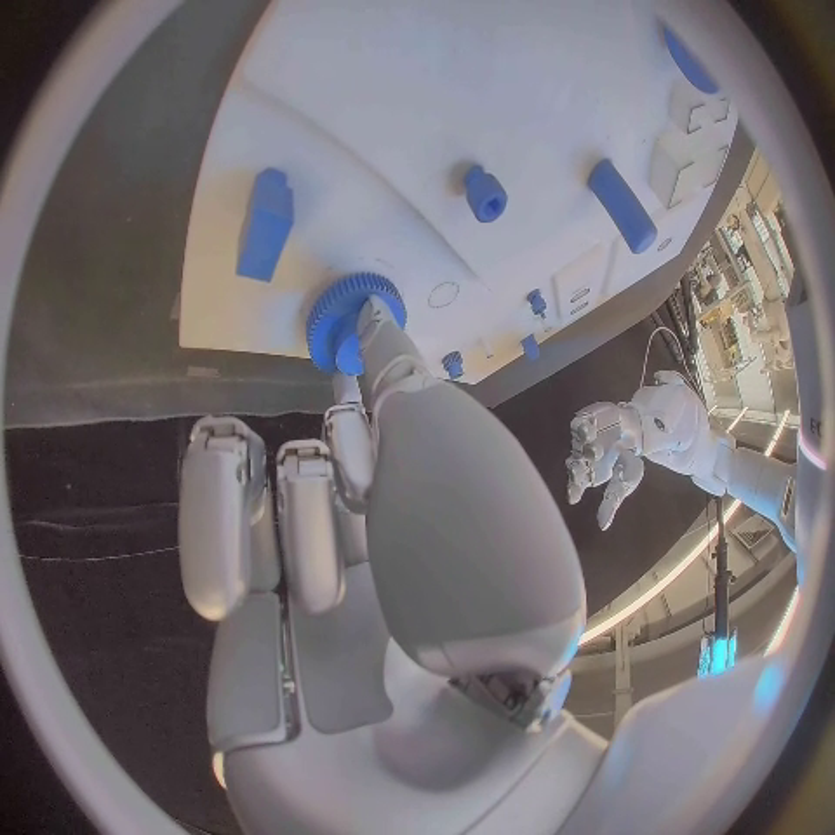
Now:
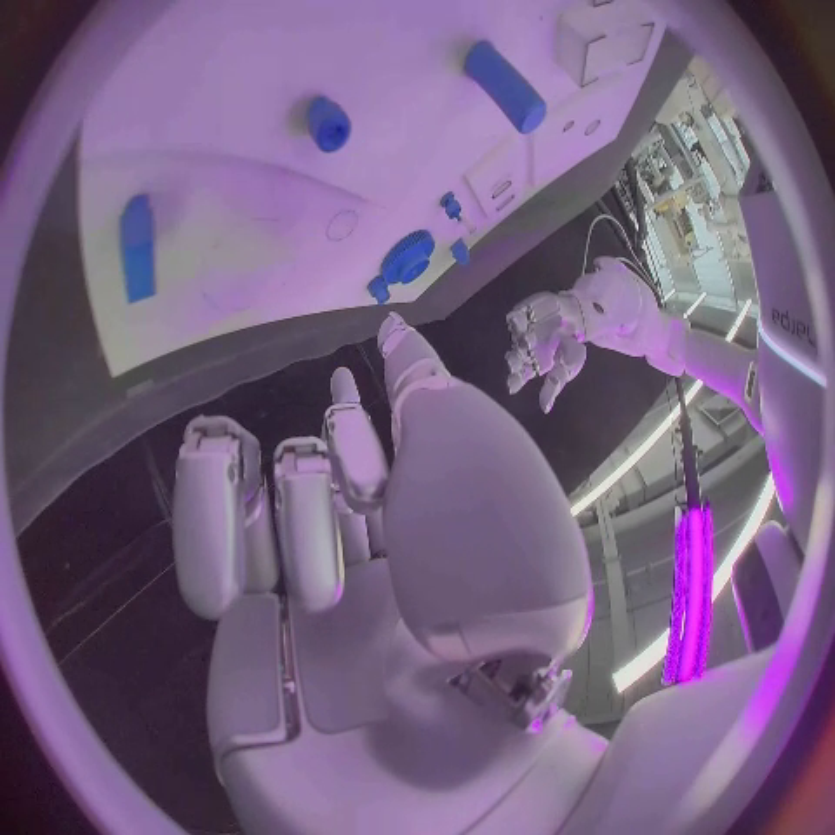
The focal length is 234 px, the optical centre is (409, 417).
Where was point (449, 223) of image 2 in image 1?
[530, 318]
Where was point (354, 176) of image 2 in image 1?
[474, 251]
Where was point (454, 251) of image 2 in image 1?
[525, 344]
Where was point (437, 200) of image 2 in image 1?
[525, 295]
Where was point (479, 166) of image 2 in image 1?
[568, 270]
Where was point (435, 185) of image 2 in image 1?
[529, 280]
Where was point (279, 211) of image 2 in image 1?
[397, 259]
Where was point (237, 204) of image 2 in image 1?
[364, 234]
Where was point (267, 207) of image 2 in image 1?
[388, 250]
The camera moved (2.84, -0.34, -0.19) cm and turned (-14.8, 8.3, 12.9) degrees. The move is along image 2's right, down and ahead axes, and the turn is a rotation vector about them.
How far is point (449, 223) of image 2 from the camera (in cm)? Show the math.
Match in image 1: (530, 318)
Lens distortion: too large to triangulate
Estimated depth ~ 21.7 cm
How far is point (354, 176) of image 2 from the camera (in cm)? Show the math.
Match in image 1: (474, 251)
Lens distortion: too large to triangulate
Estimated depth ~ 9.2 cm
